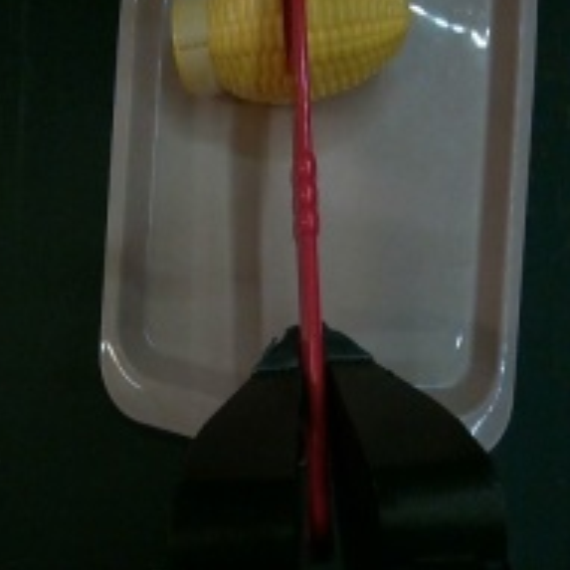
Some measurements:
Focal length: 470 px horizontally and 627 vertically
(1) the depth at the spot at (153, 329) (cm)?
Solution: 17 cm
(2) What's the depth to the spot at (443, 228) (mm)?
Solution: 171 mm
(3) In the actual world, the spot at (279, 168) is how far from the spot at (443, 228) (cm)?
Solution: 6 cm
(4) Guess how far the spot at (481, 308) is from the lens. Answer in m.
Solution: 0.17 m
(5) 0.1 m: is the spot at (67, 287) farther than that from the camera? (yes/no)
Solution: yes
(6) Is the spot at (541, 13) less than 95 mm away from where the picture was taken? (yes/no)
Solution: no
